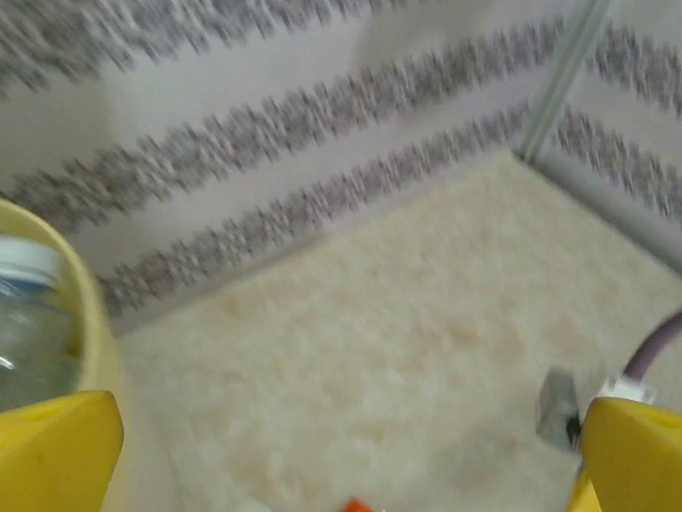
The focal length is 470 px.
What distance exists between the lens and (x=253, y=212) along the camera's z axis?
534 mm

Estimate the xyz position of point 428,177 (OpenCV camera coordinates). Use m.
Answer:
(0.135, -0.120, 0.709)

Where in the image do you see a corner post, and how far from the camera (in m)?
[568, 69], 0.686 m

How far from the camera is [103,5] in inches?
12.20

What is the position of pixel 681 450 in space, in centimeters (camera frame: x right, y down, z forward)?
(5.1, 2.9, 6.9)

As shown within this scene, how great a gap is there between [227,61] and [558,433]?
36.3cm

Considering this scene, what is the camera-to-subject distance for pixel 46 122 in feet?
1.109

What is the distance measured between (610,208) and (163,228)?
2.178 ft

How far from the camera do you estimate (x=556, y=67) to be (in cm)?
69.4

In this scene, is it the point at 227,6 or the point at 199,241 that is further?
the point at 199,241

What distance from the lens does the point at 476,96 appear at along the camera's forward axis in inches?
25.14

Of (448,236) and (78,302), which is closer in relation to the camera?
(78,302)

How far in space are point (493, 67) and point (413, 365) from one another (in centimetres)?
40.7

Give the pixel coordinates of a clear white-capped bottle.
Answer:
[19,328]

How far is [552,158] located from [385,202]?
0.330 meters

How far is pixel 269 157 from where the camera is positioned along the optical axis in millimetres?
494

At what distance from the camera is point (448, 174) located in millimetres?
737

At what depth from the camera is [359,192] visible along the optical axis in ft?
2.064
